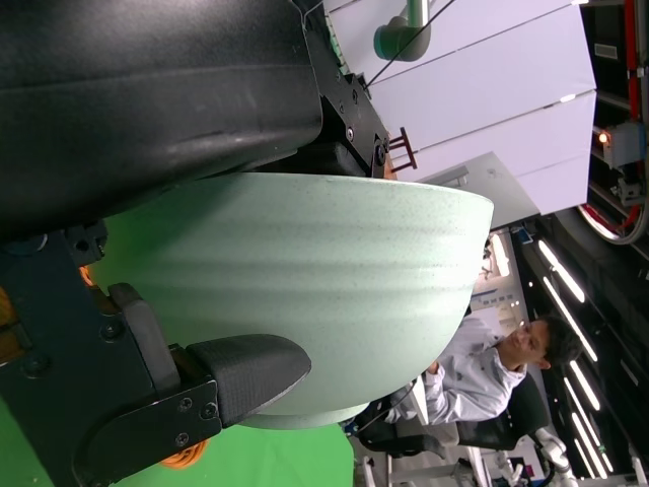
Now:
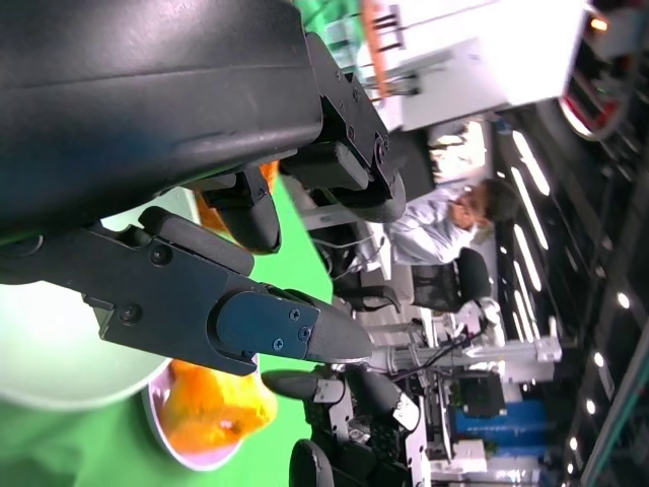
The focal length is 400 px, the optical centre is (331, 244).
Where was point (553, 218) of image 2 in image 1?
[598, 328]
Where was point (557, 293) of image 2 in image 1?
[621, 412]
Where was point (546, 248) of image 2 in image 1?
[595, 358]
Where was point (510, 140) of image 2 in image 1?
[535, 250]
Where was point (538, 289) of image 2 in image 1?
[598, 408]
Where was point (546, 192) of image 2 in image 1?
[582, 299]
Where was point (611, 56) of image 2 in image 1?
[622, 164]
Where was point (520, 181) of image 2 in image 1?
[552, 289]
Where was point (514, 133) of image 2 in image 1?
[539, 243]
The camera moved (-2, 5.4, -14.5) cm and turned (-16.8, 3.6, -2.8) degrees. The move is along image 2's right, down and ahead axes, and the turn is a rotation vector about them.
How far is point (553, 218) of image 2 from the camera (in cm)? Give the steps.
In image 1: (598, 328)
Lens distortion: small
With the camera's turn undone = (598, 328) rotated by (16.8, -3.6, 2.8) degrees = (557, 220)
Shift in x = 557 - 553 = 4 px, too small to triangulate
Estimated depth ~ 530.3 cm
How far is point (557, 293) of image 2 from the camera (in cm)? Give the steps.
In image 1: (621, 412)
Lens distortion: small
With the camera's turn undone = (621, 412) rotated by (16.8, -3.6, 2.8) degrees = (560, 294)
Shift in x = 560 - 557 = 3 px, too small to triangulate
Estimated depth ~ 541.0 cm
